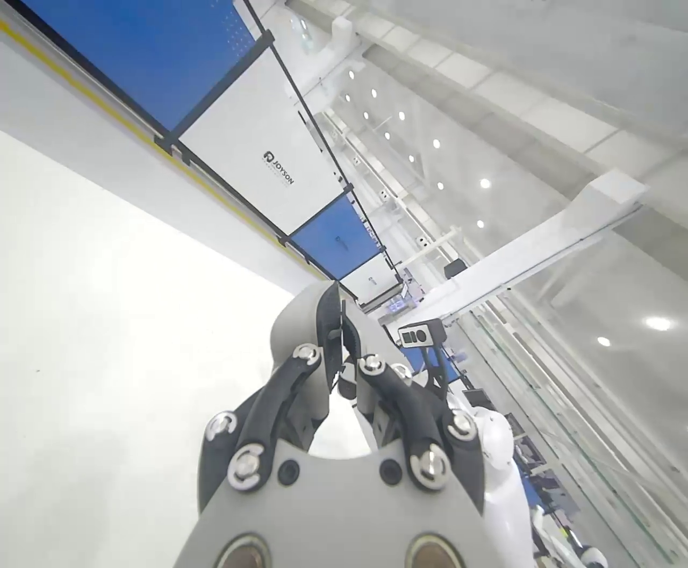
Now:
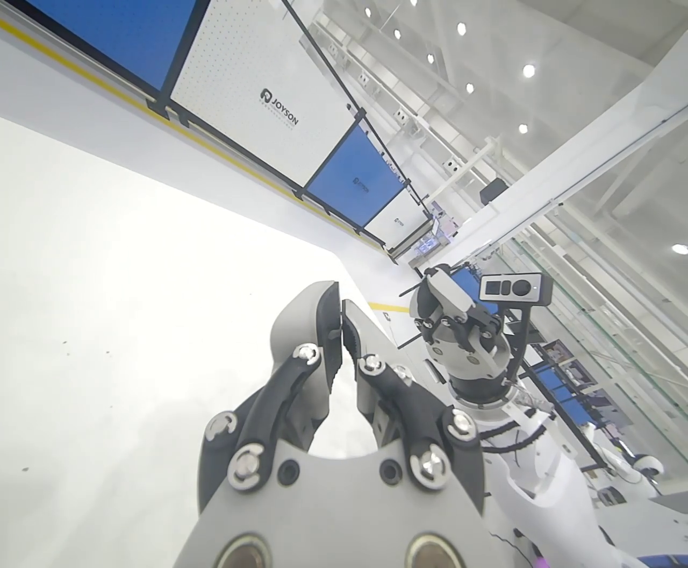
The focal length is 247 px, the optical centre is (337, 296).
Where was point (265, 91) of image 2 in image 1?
[269, 153]
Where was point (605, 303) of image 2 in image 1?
[549, 381]
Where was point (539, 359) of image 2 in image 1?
hidden
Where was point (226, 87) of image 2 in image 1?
[233, 143]
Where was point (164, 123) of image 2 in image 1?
[168, 160]
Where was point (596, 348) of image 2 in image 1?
[543, 426]
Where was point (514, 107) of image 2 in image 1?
[473, 207]
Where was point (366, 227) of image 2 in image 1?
[342, 280]
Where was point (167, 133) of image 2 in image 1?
[168, 167]
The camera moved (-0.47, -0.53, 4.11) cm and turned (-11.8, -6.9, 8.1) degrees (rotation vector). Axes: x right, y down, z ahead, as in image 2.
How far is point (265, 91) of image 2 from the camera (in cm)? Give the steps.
In image 1: (269, 153)
Lens distortion: small
Without the rotation = (269, 153) rotated by (11.8, 6.9, -8.1) degrees = (267, 93)
Parallax in x = 267 − 265 = 2 px, too small to triangulate
Estimated depth ≈ 156.2 cm
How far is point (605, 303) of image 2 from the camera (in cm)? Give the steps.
In image 1: (549, 381)
Lens distortion: too large to triangulate
Estimated depth ≈ 356.9 cm
